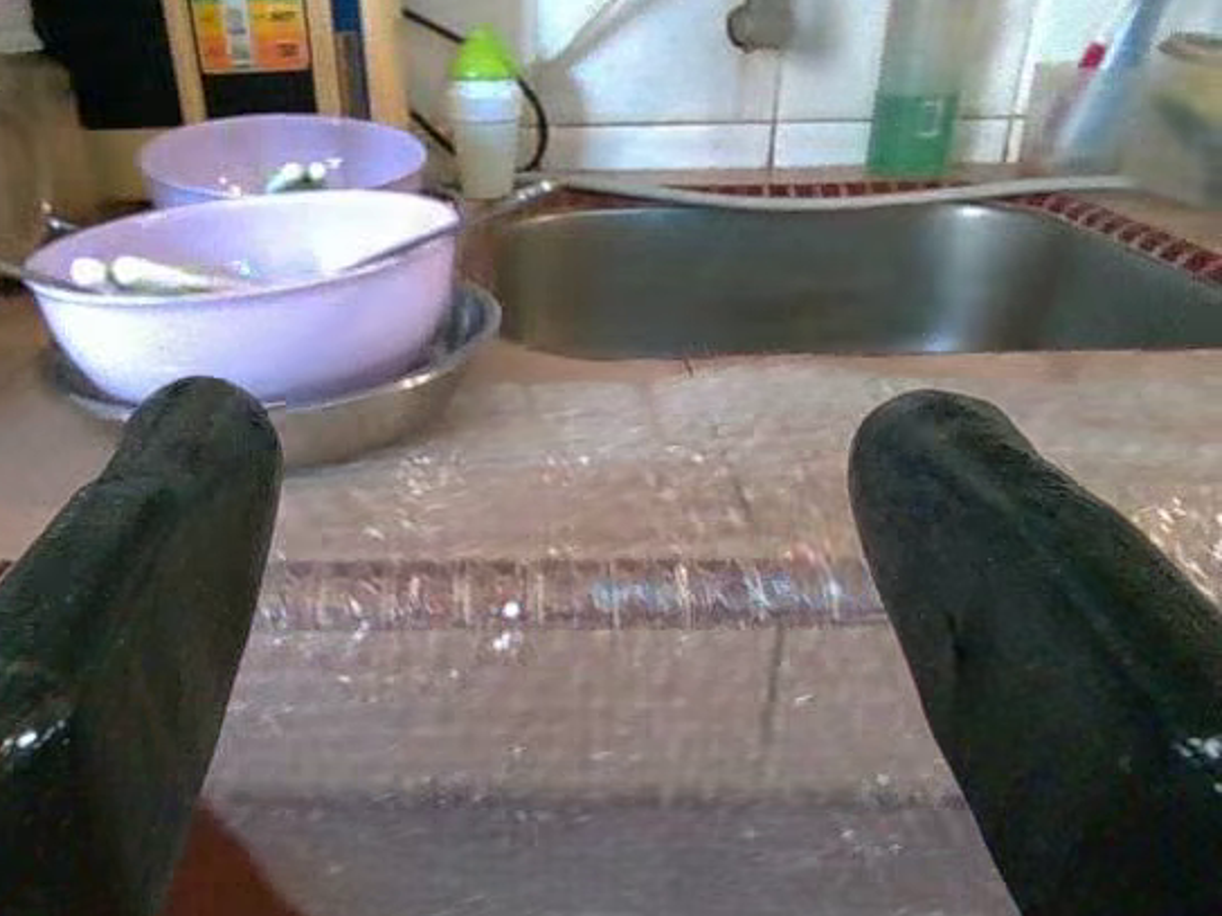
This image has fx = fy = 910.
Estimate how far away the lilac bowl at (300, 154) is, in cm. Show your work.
True size ≈ 14.5 cm
Edges: (138, 165), (423, 146)
Apparent size = √((423 − 138)² + (165 − 146)²) = 286 px
Distance = focal length × true size / apparent size = 910 × 14.5 / 286 = 46.1 cm
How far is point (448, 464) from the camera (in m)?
0.305
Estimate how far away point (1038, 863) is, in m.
0.068
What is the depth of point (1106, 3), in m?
0.696
